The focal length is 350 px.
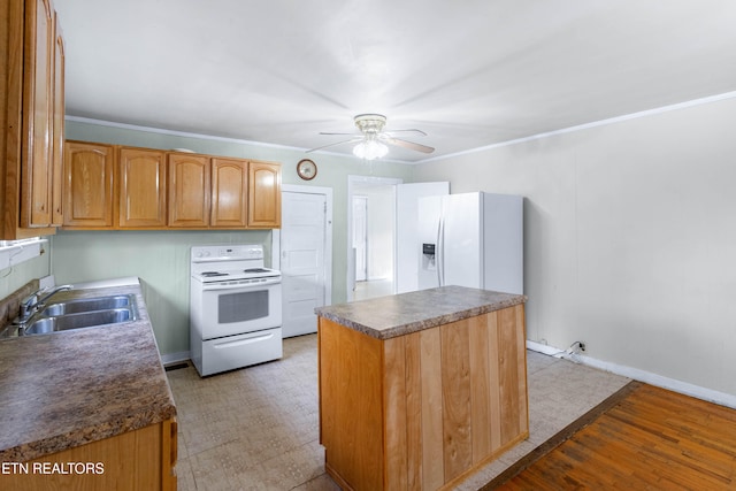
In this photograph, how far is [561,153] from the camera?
3.65m

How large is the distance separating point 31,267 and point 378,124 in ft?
9.18

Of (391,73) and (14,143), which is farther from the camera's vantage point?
(391,73)

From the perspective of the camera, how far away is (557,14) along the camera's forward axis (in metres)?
1.69

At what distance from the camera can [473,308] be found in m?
1.93

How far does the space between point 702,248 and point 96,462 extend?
3883 millimetres

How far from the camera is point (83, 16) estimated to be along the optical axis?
5.68ft

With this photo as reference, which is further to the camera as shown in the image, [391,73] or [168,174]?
[168,174]

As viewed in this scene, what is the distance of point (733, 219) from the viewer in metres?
2.67

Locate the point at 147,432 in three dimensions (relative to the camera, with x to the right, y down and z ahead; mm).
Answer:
(-598, 509, 962)

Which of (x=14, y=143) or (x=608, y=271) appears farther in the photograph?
(x=608, y=271)

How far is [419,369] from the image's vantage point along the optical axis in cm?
169

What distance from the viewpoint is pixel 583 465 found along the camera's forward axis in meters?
2.06

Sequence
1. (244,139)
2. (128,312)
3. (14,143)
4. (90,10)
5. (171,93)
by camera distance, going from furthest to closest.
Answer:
(244,139), (171,93), (128,312), (90,10), (14,143)

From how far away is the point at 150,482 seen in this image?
962 mm

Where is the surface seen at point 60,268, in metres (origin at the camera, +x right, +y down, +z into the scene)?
(-2.71, 0.20, 3.12)

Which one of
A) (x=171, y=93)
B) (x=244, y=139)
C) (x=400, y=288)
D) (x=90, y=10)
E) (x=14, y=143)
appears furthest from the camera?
(x=400, y=288)

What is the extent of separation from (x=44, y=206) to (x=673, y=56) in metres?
3.22

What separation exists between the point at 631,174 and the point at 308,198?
11.1 feet

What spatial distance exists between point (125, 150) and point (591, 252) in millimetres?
4401

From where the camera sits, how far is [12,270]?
2.07 meters

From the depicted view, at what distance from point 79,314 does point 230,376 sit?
150cm

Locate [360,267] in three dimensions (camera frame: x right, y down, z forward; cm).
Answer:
(-18, 53, 855)
